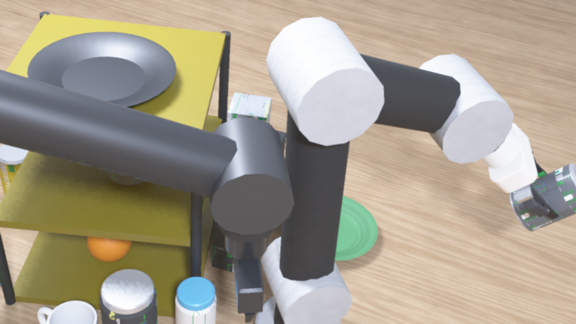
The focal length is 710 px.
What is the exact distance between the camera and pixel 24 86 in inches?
25.62

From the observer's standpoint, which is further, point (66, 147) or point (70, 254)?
point (70, 254)

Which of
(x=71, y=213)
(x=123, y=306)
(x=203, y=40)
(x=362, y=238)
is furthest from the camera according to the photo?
(x=362, y=238)

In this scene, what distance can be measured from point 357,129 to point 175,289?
1.694 feet

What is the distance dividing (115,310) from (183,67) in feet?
1.220

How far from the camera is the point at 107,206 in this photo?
107.5 centimetres

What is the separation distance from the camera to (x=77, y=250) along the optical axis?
4.025ft

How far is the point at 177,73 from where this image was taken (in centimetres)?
106.5

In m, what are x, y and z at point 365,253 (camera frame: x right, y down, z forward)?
(0.143, 0.169, 1.304)

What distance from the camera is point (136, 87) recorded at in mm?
1021

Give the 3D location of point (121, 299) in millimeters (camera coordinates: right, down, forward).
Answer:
(-233, 193, 991)

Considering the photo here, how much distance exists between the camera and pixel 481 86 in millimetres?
928

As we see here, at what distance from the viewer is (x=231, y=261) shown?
1.221 metres

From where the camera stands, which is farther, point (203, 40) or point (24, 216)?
point (203, 40)

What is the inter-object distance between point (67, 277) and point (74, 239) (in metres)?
0.087

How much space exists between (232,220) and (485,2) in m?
1.669

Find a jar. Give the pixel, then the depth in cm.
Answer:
[195,301], 102.2 cm

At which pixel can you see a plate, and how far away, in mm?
(106, 66), 1055 mm

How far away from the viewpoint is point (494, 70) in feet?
6.098
